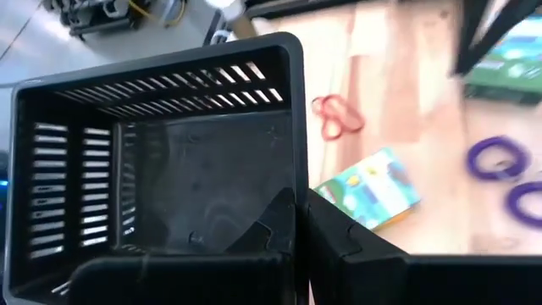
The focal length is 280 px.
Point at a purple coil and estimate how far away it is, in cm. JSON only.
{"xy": [500, 142], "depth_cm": 29.8}
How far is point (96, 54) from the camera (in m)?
2.589
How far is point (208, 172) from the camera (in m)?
0.156
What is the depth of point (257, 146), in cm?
15.0
